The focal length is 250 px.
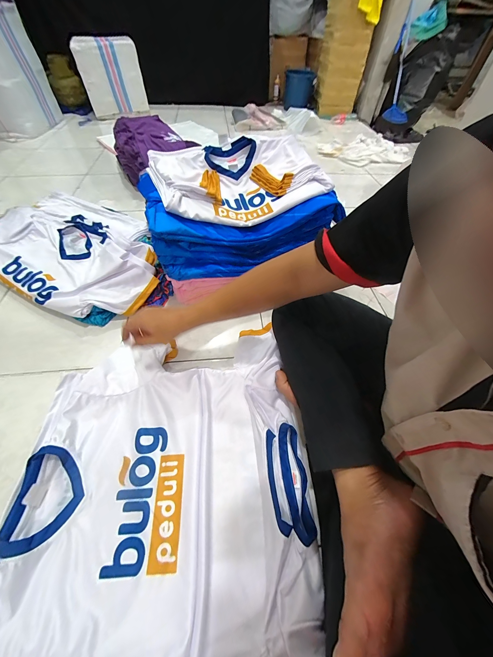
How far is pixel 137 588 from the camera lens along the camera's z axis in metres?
0.40

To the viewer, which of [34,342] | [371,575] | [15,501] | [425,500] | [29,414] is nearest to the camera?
[371,575]

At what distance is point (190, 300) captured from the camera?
776 millimetres

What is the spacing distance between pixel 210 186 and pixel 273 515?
0.79m

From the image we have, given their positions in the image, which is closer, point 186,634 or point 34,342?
point 186,634

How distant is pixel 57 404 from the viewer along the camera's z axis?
551mm

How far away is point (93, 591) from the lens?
1.300ft

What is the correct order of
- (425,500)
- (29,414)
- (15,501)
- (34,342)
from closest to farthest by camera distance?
(425,500)
(15,501)
(29,414)
(34,342)

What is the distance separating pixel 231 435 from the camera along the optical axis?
0.55m

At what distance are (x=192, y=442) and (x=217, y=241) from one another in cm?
50.1

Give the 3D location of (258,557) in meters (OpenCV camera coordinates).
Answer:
(0.021, 0.397, 0.428)

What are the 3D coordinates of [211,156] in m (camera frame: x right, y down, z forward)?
(-0.108, -0.531, 0.763)

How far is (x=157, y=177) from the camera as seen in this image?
0.67 meters

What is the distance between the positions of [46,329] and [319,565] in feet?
2.81

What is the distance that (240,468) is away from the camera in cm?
50.8

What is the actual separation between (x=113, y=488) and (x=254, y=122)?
2583 millimetres

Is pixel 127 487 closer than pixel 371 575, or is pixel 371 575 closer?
pixel 371 575

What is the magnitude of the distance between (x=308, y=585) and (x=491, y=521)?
0.32 m

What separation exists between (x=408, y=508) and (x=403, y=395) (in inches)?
7.20

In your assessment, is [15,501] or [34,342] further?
[34,342]

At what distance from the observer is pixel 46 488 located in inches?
18.53

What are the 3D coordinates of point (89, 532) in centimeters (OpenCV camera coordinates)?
(-28.1, 36.5, 44.0)

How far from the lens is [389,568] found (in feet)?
1.02
